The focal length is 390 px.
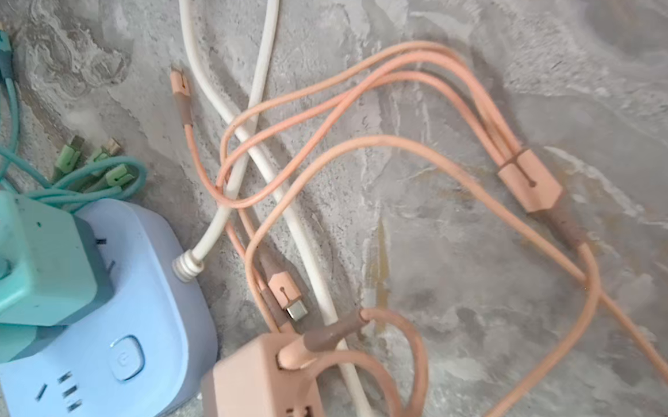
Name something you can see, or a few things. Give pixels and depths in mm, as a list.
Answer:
- table (622, 69): 170 mm
- pink plug (257, 409): 126 mm

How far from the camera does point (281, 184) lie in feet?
0.58

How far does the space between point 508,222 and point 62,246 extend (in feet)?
0.58

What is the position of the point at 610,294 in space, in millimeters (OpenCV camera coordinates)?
(106, 32, 155)

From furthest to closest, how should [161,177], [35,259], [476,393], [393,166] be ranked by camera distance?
[161,177]
[393,166]
[476,393]
[35,259]

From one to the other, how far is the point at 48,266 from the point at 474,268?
6.47 inches

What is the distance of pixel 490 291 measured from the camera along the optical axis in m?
0.16

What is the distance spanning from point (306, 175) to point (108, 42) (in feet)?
0.52

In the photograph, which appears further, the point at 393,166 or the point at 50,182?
the point at 50,182

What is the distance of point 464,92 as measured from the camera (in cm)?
18.1

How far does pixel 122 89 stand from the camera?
0.22m

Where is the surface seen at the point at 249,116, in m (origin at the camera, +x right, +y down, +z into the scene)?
(-0.042, -0.042, 0.187)

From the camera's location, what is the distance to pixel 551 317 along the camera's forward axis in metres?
0.16

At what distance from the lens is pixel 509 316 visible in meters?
0.16

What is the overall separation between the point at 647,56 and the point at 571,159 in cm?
4.9

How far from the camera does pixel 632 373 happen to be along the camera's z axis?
149mm

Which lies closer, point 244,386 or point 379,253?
point 244,386

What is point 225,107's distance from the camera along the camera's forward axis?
19.6cm
